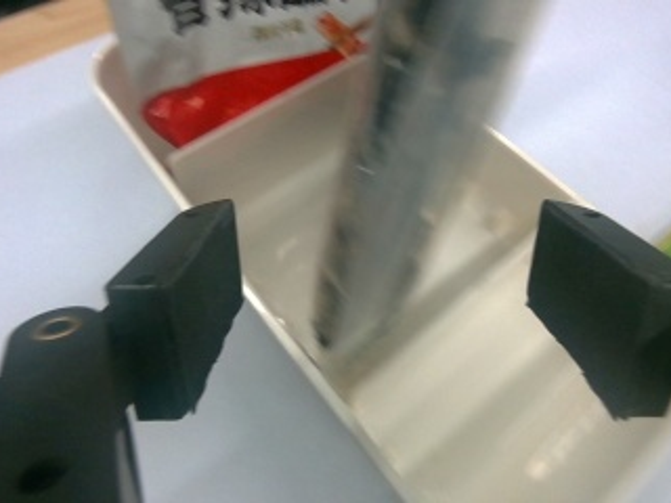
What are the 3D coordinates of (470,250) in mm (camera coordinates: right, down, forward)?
(72, -1, 239)

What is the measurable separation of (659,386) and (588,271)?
2.4cm

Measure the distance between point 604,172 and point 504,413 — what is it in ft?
0.53

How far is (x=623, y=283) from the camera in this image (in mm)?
77

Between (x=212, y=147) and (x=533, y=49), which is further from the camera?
(x=533, y=49)

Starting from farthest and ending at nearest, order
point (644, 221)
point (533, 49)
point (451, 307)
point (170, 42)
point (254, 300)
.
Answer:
point (533, 49) → point (644, 221) → point (451, 307) → point (170, 42) → point (254, 300)

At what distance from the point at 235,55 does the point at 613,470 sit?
0.24 m

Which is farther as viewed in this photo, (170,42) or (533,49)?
(533,49)

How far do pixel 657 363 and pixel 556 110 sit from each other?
0.853 feet

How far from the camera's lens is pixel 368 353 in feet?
0.70

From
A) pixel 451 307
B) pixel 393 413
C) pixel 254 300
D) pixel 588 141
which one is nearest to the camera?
pixel 254 300

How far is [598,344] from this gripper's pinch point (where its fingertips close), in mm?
52

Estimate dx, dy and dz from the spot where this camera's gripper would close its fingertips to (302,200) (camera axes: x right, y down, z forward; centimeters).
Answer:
(-2.8, -2.4, 15.2)

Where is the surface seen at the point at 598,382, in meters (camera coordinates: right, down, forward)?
(0.051, 0.026, 0.085)

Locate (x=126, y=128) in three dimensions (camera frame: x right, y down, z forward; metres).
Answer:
(-0.075, -0.044, 0.167)

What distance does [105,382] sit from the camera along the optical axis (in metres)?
0.06

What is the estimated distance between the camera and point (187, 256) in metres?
0.08

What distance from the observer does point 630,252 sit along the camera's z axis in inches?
3.17

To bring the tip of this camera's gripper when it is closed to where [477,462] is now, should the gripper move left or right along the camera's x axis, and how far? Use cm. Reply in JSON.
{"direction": "right", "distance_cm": 5.0}

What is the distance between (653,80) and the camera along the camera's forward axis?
304mm

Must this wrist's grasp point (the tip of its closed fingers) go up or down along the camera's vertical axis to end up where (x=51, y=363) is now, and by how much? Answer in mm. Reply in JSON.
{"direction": "down", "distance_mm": 21}

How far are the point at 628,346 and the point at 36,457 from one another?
8.9 cm

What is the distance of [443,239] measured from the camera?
9.60 inches

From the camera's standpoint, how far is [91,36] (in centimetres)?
36.2

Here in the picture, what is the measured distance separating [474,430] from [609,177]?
0.17 metres

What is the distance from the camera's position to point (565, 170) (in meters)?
0.27
